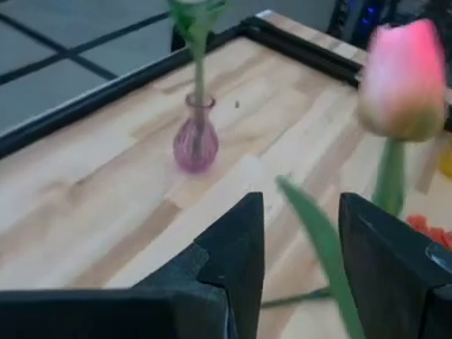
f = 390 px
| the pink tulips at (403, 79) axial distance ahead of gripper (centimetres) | 4.8 |
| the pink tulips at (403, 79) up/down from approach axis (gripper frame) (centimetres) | 2.9 up |
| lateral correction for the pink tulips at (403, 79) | right |
